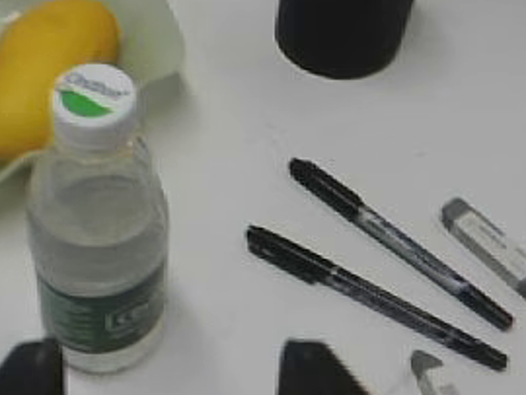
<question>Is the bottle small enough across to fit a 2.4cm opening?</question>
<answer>no</answer>
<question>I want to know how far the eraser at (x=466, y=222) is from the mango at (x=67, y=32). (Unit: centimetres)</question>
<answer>Around 23.3cm.</answer>
